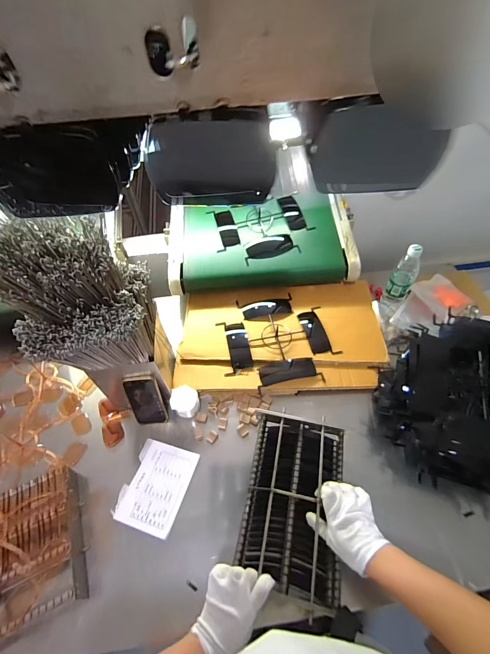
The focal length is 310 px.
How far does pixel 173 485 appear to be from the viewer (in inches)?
27.45

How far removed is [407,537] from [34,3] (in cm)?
98.4

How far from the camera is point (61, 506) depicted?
610 mm

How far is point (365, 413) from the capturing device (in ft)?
2.79

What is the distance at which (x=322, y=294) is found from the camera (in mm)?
1015

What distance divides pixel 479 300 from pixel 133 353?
1104mm

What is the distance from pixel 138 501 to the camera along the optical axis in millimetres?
681

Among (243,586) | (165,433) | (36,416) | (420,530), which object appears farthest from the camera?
(165,433)

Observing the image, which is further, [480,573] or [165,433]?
[165,433]

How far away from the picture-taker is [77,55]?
4.10 inches

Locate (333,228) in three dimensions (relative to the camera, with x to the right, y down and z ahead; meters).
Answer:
(0.289, -0.323, 1.017)

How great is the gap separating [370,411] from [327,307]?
326 mm

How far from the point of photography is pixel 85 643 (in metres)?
0.56

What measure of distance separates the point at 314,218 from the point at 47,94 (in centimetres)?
101.2

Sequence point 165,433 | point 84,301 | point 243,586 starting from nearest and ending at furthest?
point 243,586, point 84,301, point 165,433

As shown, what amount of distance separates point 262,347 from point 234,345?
6.37 inches

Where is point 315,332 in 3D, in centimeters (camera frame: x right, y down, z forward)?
(23.2, 1.8, 102.1)

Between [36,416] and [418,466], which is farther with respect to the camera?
[36,416]

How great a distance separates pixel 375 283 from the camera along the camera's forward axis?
1.37 metres

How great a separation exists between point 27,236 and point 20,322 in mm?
166

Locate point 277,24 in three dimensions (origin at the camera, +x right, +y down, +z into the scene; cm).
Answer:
(1.0, -9.4, 9.7)

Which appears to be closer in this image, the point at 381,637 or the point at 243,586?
the point at 243,586

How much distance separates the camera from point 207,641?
1.536 feet
